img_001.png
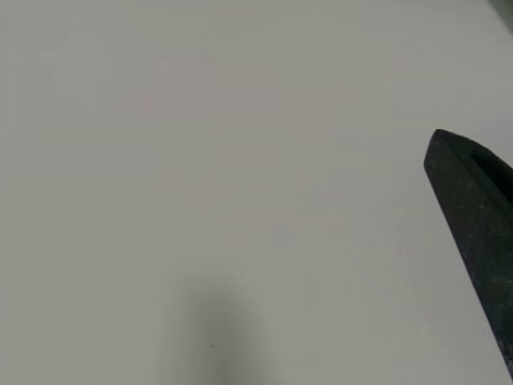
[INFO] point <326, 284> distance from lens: 21.4 centimeters
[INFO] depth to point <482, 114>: 28.1 centimeters
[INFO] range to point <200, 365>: 18.9 centimeters
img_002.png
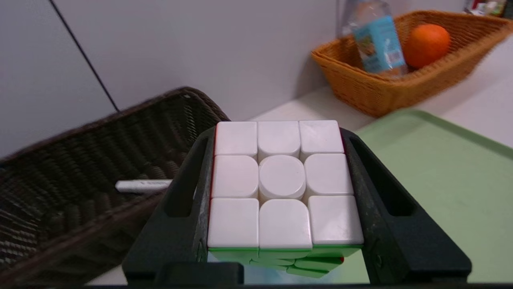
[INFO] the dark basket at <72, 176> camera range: 36.1 centimeters
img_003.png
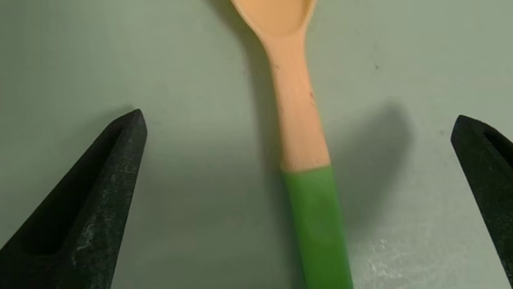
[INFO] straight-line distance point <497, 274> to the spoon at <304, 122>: 8.9 centimeters
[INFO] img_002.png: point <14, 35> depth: 27.6 centimeters
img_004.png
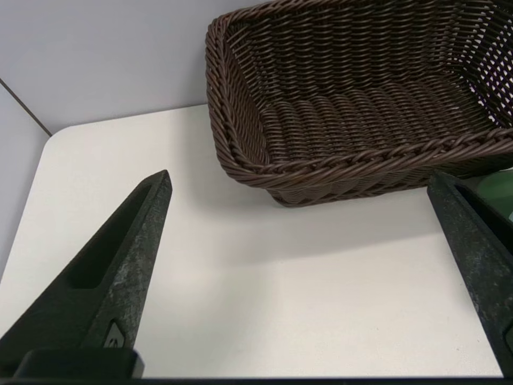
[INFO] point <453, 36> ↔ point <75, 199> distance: 42.6 centimeters
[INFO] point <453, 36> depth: 34.7 centimeters
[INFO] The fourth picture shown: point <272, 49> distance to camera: 34.0 centimeters
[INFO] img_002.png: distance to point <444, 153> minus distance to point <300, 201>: 24.1 centimeters
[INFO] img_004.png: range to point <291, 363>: 25.1 centimeters
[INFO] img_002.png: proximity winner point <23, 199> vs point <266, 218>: point <266, 218>
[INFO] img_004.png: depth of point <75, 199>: 36.0 centimeters
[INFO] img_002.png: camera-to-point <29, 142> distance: 33.6 centimeters
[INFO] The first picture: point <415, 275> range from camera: 22.0 centimeters
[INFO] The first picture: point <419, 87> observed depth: 29.0 centimeters
